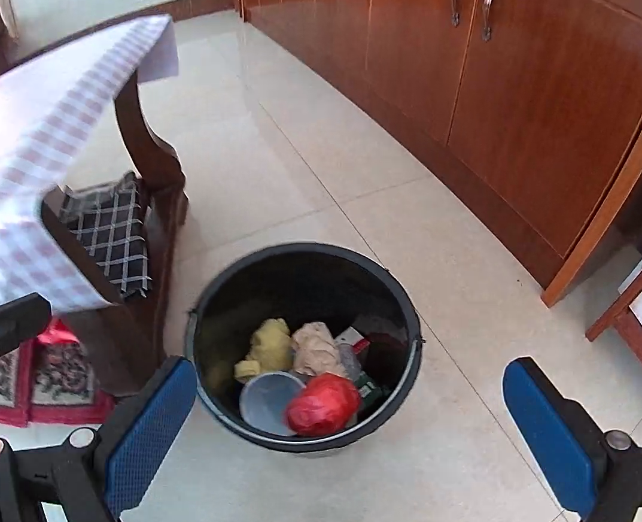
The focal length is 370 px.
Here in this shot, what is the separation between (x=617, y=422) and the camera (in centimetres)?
47.3

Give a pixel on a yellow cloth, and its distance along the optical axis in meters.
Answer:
(270, 340), 0.485 meters

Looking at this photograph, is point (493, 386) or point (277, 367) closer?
point (277, 367)

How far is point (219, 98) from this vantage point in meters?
1.224

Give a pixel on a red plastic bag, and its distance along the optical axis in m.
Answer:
[324,403], 0.337 m

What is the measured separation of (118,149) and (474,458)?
126.7 cm

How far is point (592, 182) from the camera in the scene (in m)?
0.470

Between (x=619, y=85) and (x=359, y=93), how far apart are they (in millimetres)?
840

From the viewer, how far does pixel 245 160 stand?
0.962 meters

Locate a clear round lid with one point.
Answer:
(268, 400)

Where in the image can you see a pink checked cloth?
(4, 140)

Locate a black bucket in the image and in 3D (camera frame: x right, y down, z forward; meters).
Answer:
[303, 260], at (-0.021, -0.001, 0.446)

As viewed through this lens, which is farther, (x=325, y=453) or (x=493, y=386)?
(x=493, y=386)

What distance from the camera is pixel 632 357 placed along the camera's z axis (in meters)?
0.550

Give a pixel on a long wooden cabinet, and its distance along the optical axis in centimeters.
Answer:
(495, 50), 54.4 centimeters

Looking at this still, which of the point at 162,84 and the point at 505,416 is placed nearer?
the point at 505,416

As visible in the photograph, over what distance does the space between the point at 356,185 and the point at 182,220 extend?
0.425 m

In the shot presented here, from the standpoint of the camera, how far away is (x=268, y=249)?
43.6 cm

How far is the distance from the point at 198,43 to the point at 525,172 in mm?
1906

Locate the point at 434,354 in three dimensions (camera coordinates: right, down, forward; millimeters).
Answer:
(194, 162, 602)

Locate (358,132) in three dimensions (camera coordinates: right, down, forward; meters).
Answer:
(0.108, -0.379, 1.037)

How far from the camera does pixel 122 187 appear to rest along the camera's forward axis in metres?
0.707

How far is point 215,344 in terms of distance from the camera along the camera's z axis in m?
0.421
